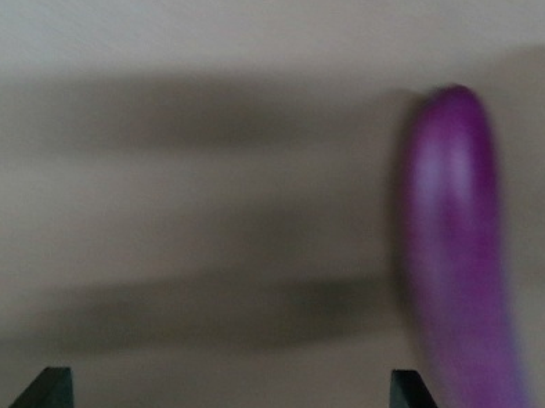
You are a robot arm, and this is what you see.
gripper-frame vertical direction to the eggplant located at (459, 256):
up
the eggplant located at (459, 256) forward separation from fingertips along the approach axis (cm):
3.5
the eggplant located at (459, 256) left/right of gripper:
right
